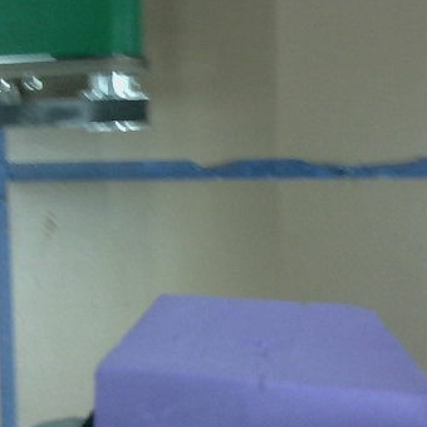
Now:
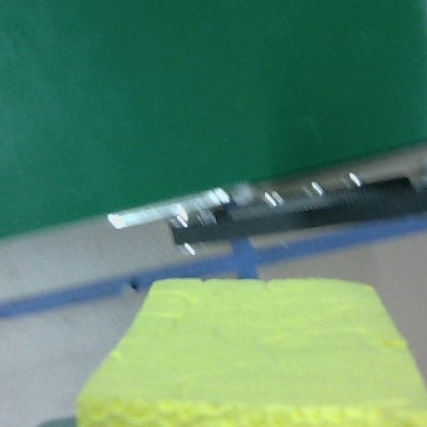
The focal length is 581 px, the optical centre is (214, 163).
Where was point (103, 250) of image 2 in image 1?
out of view
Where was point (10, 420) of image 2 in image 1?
out of view
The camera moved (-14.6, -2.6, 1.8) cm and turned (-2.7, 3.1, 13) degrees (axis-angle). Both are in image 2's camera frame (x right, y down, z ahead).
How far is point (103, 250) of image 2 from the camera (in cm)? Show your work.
Match in image 1: out of view, so can't triangulate
Estimated depth ≈ 29.5 cm
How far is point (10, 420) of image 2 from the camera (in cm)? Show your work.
Match in image 1: out of view, so can't triangulate
Estimated depth ≈ 31.8 cm
